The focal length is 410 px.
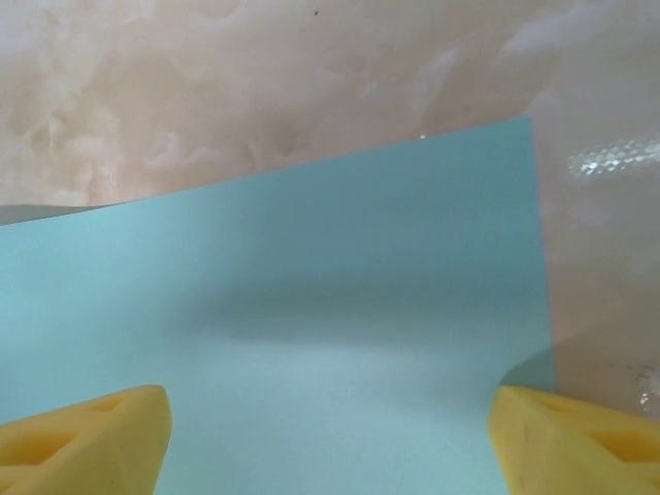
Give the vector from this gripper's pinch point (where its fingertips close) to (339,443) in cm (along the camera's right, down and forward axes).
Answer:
(0.2, 1.7, 1.6)

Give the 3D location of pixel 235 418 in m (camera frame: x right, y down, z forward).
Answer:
(-0.028, 0.049, 0.119)

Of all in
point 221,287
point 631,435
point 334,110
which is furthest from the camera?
point 221,287

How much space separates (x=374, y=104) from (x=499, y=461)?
84 mm

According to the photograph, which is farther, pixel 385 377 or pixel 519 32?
pixel 385 377

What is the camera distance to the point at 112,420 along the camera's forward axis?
0.07 meters

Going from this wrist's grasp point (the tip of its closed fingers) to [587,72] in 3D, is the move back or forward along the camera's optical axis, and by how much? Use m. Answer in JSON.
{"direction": "back", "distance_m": 0.020}

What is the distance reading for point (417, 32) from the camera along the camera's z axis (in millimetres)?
81

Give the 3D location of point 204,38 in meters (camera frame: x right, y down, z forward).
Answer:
(-0.030, -0.051, 0.096)

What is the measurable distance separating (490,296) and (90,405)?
8.5cm

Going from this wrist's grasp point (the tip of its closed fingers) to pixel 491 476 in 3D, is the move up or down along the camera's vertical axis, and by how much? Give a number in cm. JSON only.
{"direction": "down", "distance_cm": 1.9}

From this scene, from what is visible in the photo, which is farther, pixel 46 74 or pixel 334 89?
pixel 46 74

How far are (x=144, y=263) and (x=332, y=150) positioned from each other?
0.07 m

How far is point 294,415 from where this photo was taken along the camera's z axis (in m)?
0.11

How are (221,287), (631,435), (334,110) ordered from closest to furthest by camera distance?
1. (631,435)
2. (334,110)
3. (221,287)

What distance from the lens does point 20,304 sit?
0.460 ft

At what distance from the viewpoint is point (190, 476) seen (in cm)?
13.1

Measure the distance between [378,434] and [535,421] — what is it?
0.04 m

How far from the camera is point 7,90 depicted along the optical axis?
120mm

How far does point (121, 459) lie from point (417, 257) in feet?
0.23

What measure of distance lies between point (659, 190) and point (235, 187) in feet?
0.29

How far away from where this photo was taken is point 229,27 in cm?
9.3

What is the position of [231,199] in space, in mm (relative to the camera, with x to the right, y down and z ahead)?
(-25, -13, 103)

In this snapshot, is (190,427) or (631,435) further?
(190,427)

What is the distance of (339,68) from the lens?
8.7cm

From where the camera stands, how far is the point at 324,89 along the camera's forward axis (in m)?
0.09

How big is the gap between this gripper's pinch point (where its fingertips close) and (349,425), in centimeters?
1.8
